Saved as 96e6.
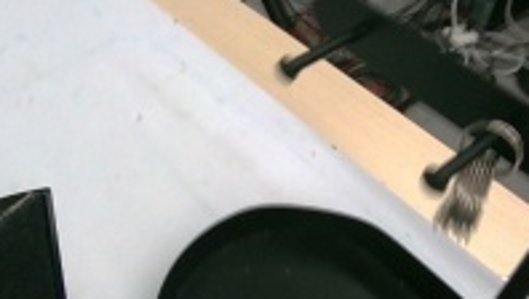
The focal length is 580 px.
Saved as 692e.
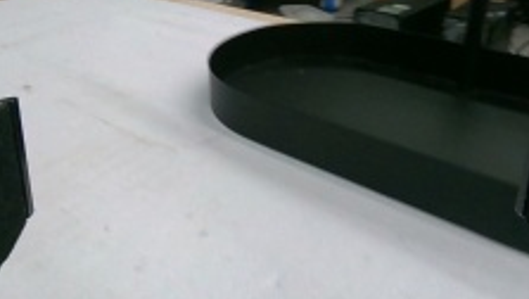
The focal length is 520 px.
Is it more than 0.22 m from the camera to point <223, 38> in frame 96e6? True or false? True
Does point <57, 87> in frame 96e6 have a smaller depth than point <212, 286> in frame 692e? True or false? False
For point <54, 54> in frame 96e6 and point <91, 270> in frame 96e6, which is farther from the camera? Point <54, 54> in frame 96e6
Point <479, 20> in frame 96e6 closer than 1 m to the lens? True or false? False
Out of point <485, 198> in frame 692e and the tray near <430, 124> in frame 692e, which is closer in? Point <485, 198> in frame 692e
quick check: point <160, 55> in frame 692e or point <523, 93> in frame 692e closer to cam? Point <523, 93> in frame 692e
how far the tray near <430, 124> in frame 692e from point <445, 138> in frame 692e 0.02 m
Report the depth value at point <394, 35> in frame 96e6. 0.21 m
